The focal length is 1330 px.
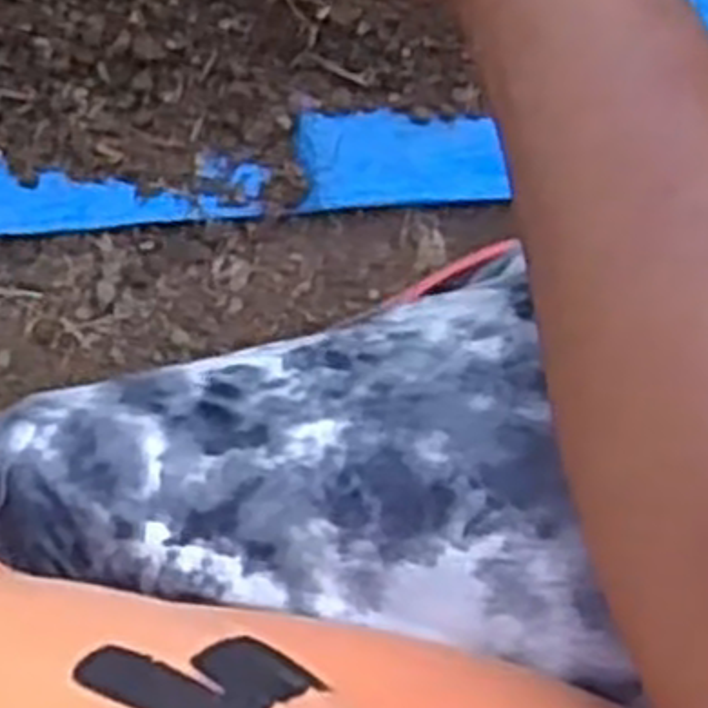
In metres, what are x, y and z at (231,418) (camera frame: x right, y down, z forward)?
(-0.034, 0.017, 0.376)

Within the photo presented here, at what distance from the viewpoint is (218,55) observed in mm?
701

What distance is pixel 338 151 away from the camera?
722 mm

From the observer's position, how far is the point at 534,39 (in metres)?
0.307

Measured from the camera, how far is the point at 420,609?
13.49 inches

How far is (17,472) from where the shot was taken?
0.393 metres

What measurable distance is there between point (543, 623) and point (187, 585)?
3.69 inches

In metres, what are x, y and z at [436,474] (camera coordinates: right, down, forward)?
(0.021, 0.030, 0.343)

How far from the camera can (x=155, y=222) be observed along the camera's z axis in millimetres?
718

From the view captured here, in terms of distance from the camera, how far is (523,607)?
1.106 ft

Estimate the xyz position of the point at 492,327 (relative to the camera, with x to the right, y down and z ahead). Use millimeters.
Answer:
(38, -8, 366)

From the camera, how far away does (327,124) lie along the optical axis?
72.1 centimetres

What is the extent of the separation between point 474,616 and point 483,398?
55 millimetres

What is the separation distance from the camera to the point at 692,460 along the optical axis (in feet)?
0.874
